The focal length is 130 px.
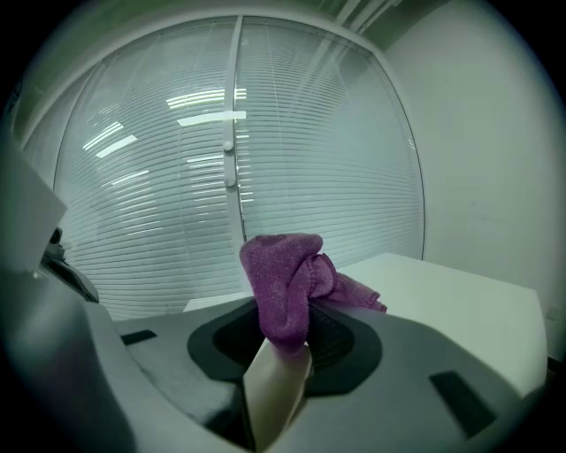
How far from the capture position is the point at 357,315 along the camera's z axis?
0.202 ft

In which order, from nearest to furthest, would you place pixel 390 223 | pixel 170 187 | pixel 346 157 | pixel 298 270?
pixel 298 270
pixel 170 187
pixel 346 157
pixel 390 223

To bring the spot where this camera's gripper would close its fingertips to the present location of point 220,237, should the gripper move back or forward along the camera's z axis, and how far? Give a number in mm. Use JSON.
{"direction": "forward", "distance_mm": 269}

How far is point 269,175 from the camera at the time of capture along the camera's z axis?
411mm

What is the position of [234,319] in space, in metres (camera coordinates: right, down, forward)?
(-0.027, 0.049, 0.061)

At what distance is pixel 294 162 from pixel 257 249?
407mm

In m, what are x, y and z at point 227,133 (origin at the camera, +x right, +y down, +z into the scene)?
(-0.172, -0.284, 0.333)

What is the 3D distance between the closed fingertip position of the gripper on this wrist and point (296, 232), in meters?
0.346

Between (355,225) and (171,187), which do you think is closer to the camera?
(171,187)

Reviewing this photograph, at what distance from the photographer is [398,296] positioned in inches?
9.75

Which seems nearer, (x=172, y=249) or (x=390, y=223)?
(x=172, y=249)

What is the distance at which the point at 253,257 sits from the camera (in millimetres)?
101

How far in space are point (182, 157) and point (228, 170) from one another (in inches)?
6.54

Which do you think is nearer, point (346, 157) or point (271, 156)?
point (271, 156)

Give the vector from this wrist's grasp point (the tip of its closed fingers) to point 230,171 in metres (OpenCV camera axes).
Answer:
(-0.149, -0.215, 0.243)

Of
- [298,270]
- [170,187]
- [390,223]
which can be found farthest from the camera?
[390,223]

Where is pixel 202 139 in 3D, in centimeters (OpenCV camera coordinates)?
(-26.1, -27.9, 33.5)

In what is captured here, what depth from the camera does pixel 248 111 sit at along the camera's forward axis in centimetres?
37.3

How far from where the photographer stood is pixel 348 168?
1.586 ft

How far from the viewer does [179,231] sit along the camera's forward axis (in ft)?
1.127

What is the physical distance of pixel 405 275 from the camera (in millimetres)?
324

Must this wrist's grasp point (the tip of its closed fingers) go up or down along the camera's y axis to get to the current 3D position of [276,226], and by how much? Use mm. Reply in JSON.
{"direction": "up", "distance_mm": 56}

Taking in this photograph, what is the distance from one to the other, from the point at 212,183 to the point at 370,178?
619 mm

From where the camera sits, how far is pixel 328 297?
3.70 inches

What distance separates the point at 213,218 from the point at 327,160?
17.49 inches

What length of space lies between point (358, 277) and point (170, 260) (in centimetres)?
60.2

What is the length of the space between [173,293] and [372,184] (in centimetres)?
88.7
